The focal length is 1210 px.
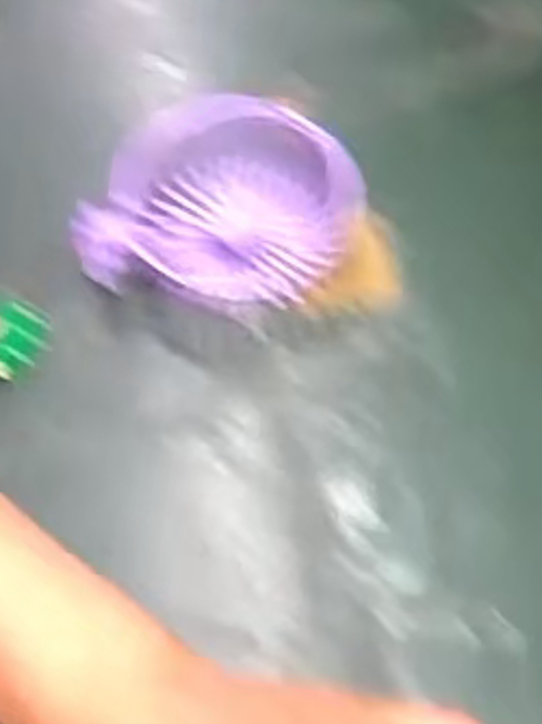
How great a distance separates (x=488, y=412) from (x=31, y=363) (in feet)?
0.589

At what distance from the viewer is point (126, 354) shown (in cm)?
48.4

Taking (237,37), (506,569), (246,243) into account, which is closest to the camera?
(506,569)

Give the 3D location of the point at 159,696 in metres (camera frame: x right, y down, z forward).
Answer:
(-0.034, 0.102, 0.368)

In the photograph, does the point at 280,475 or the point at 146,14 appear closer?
the point at 280,475

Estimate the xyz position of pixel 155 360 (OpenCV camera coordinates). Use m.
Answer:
(-0.047, -0.001, 0.483)

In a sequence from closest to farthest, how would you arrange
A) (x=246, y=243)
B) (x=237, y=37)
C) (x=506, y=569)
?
1. (x=506, y=569)
2. (x=246, y=243)
3. (x=237, y=37)

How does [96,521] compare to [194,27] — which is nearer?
[96,521]

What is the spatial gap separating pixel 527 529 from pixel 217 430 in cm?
12.0

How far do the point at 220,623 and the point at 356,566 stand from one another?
53 millimetres

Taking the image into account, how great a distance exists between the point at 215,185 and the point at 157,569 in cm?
16.4

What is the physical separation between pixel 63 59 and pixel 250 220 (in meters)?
0.142

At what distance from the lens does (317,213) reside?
1.637 feet

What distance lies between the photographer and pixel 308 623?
16.86 inches

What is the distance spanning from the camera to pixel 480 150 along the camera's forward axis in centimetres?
53.2

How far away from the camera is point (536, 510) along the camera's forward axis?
44.5 centimetres

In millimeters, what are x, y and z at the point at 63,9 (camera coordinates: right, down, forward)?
(-100, -170, 574)

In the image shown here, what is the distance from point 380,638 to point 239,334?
0.133 metres

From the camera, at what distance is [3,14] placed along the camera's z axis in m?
0.570

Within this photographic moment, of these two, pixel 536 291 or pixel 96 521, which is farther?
pixel 536 291

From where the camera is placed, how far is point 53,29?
56.7 centimetres

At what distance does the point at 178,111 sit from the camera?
503 millimetres

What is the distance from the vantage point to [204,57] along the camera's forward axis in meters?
0.563
